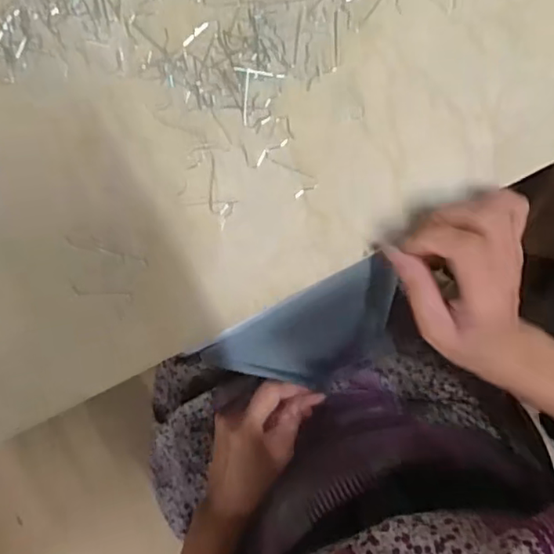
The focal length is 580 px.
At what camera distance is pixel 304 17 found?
1.136 ft

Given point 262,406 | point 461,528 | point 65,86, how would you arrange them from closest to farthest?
point 461,528 → point 65,86 → point 262,406

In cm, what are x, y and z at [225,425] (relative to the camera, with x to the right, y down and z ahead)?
(-3.9, 11.3, 44.3)

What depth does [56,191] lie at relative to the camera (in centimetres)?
34.4

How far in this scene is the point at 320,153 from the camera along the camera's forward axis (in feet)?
1.15

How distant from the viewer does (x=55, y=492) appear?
3.546 ft

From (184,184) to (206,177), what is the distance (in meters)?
0.01

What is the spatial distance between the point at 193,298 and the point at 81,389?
91 mm

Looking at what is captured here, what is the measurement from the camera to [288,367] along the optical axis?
43.7cm

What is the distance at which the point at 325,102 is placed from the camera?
34.8 centimetres

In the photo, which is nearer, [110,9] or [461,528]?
[461,528]

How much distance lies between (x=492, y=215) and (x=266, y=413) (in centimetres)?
21.7

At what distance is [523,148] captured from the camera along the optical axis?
1.147 ft

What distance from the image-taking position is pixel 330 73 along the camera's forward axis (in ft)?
1.14

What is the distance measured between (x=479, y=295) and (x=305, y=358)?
0.535ft

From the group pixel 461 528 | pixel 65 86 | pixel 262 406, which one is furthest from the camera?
pixel 262 406

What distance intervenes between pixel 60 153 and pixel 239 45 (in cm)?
12.0

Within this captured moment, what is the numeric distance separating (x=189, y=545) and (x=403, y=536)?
0.707ft

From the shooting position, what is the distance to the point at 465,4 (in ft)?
1.14

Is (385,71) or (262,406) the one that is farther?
(262,406)

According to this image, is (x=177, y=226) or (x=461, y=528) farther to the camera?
(x=177, y=226)

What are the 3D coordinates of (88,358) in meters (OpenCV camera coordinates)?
(-0.114, 0.050, 0.359)

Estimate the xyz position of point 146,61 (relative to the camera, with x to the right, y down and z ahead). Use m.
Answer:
(-0.076, -0.125, 0.346)
